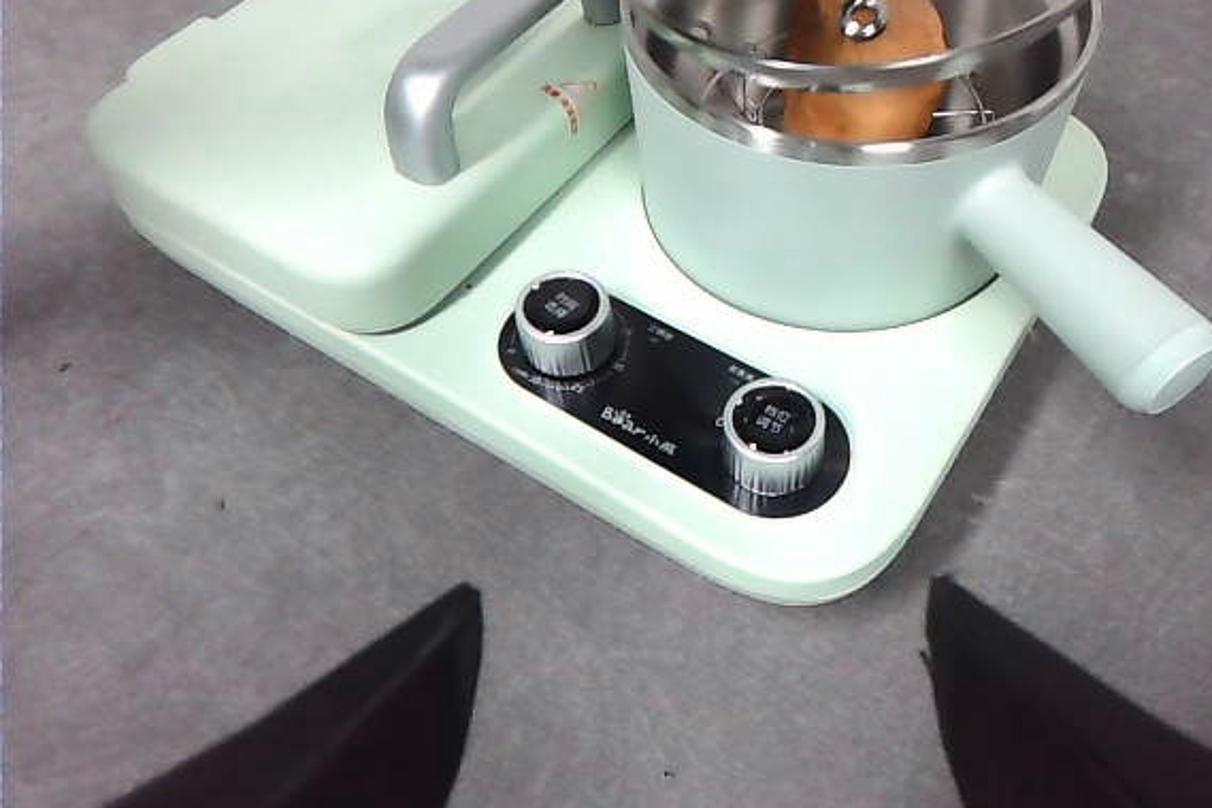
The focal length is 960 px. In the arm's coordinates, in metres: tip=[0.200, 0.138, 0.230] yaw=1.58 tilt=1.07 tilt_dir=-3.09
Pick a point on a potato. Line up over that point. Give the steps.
Potato: at (863, 41)
Going straight down, the gripper lands: below the image
Error right in the image: about 0.048 m
Error up in the image: about 0.231 m
Image right, in the arm's axes = (cos(yaw), sin(yaw)) = (cos(1.58), sin(1.58)) = (-0.009, 1.000)
Image up, in the arm's axes = (-sin(yaw), cos(yaw)) = (-1.000, -0.009)
Move = error right * image right + error up * image up = 0.048 * (-0.009, 1.000) + 0.231 * (-1.000, -0.009) = (-0.231, 0.046) m
Goal = tip + move = (0.200, 0.138) + (-0.231, 0.046) = (-0.031, 0.184) m
Length of the move = sqrt((-0.231)^2 + 0.046^2) = 0.236 m
Lined up before moving (within 0.02 m)? 0.236 >= 0.02, so no
